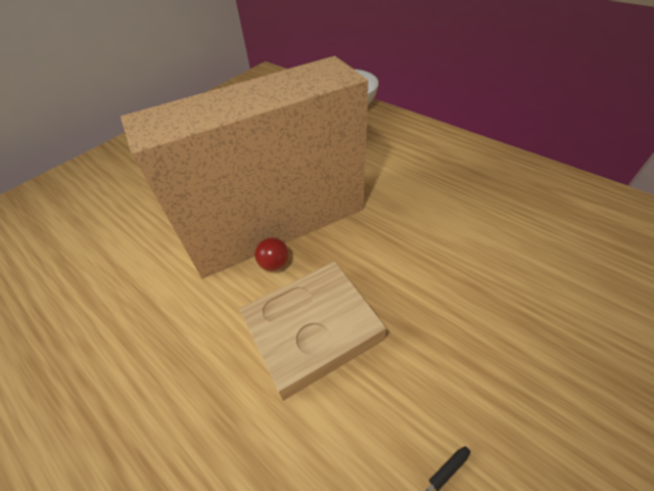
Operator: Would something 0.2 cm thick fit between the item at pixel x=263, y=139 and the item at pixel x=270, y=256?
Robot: Yes.
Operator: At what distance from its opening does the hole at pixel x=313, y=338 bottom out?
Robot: 0.5 cm.
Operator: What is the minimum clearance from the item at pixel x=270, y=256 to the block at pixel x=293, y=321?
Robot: 3.1 cm.
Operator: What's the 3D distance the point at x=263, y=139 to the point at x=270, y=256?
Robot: 12.6 cm.
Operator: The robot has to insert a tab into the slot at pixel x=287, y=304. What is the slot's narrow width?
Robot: 2.9 cm.
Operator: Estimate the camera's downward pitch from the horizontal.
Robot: 50 deg.
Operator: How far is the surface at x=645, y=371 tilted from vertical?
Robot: 90 deg.
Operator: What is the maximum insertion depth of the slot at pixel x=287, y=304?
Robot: 0.3 cm.
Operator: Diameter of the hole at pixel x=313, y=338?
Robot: 3.3 cm.
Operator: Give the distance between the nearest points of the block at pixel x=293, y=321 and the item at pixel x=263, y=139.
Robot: 7.4 cm.
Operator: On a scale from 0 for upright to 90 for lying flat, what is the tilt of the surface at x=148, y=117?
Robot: 90 deg.
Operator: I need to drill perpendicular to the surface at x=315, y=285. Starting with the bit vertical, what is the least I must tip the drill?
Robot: 1 deg.
